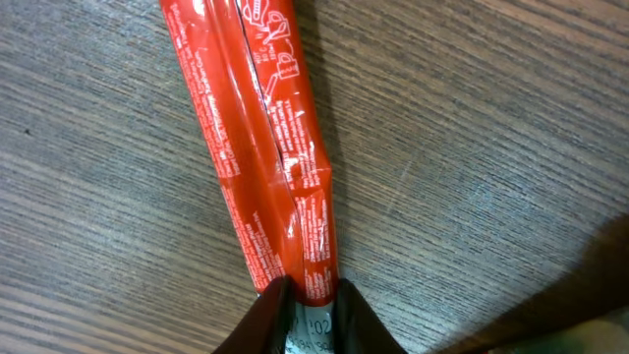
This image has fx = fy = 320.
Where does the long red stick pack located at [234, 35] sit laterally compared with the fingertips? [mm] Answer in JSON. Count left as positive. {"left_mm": 18}
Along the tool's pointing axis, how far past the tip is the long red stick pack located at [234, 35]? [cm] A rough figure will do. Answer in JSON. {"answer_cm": 1}
